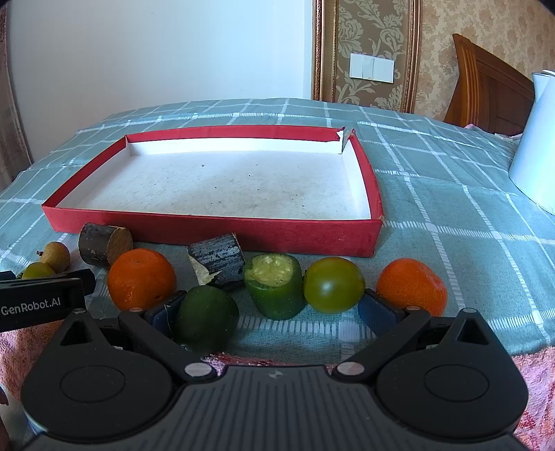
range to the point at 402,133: 42.5 centimeters.
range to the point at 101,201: 24.5 centimeters.
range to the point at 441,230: 20.8 centimeters.
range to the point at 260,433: 3.7 centimeters.
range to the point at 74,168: 33.2 centimeters.
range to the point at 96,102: 70.8 centimeters.
